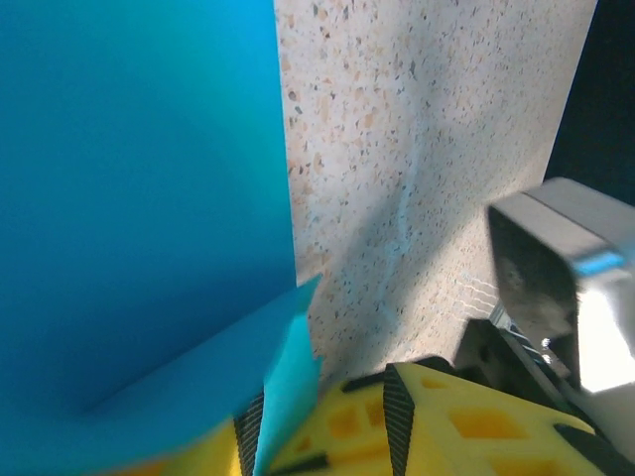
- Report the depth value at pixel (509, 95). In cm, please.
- 22.5 centimeters
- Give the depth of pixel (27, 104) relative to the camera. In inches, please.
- 1.8 inches
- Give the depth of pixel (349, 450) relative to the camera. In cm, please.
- 11.3 centimeters
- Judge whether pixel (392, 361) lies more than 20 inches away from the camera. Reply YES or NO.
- NO
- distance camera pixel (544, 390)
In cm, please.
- 11.8 centimeters
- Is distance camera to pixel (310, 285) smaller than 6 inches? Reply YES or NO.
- YES
